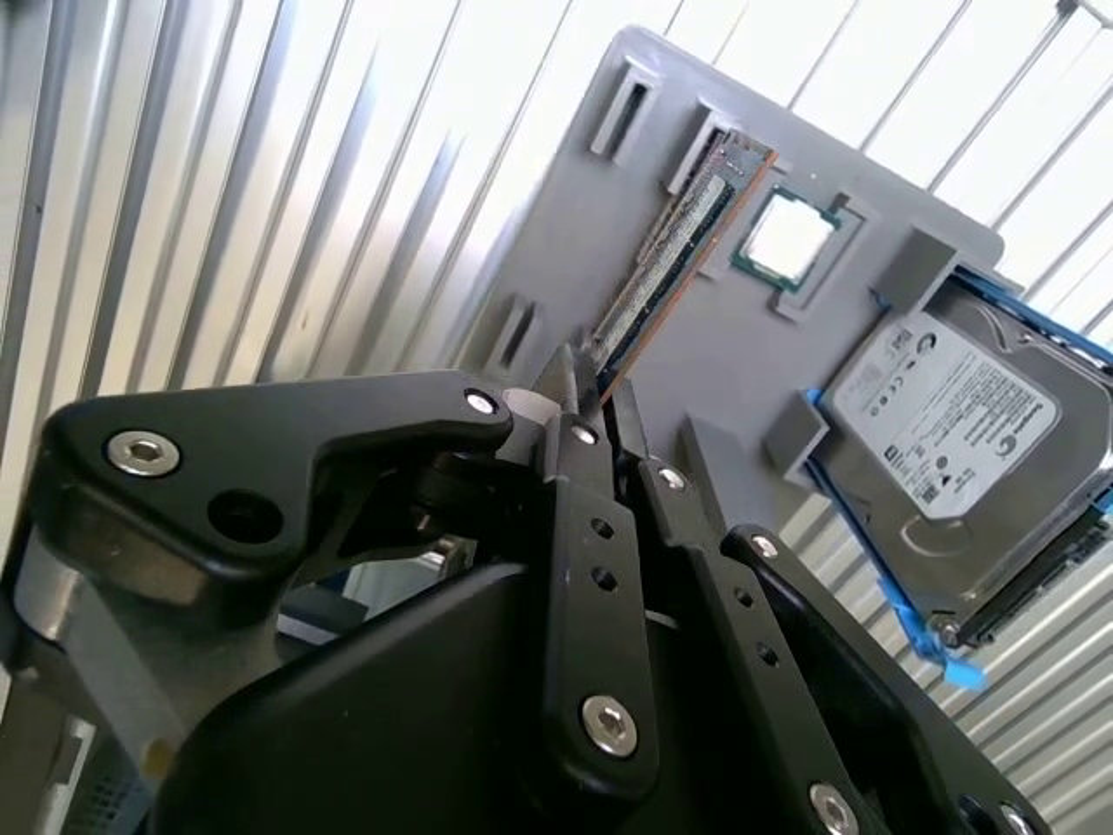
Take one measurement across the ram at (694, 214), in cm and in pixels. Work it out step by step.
Actual span ≈ 5.2 cm
Opposite edges: (595, 359), (749, 136)
Span in the image = √((749 − 595)² + (359 − 136)²) = 271 px
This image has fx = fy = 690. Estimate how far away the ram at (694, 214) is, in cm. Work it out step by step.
Distance from the camera = focal length × actual span / span in the image = 690 × 5.2 / 271 = 13.2 cm
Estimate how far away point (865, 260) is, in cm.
32.2
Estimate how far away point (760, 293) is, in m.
0.330
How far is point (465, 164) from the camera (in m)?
0.306
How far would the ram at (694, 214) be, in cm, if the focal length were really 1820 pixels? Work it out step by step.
Distance from the camera = focal length × actual span / span in the image = 1820 × 5.2 / 271 = 34.9 cm
